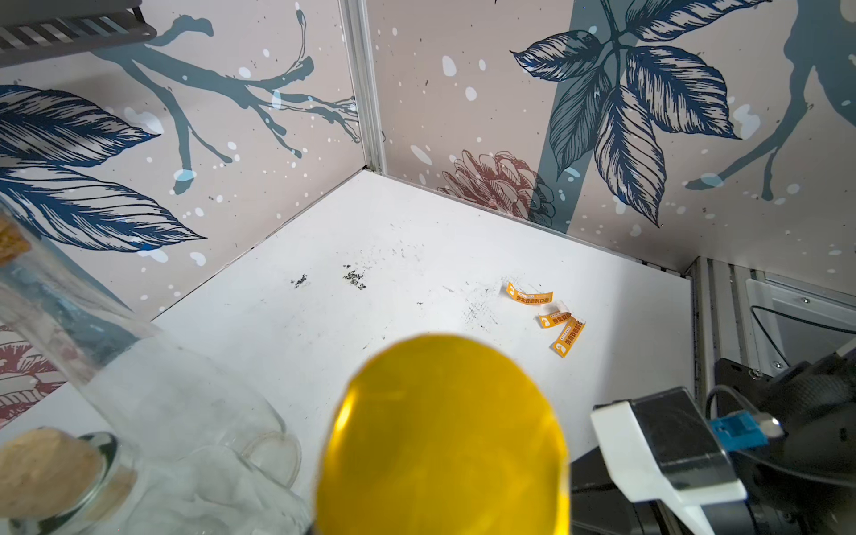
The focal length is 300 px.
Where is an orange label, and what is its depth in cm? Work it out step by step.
Pixel: (524, 298)
Endpoints: (506, 290), (551, 300)
Size in pixels = √((551 − 506)² + (300 − 290)²) = 46 px
True size ≈ 6.8 cm
Depth = focal length × true size ÷ size in pixels = 300 × 6.8 ÷ 46 = 44.3 cm
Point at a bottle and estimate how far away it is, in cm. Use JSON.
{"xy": [81, 485], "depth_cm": 9.9}
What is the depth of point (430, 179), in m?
0.76
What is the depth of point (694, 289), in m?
0.50
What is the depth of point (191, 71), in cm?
44.1
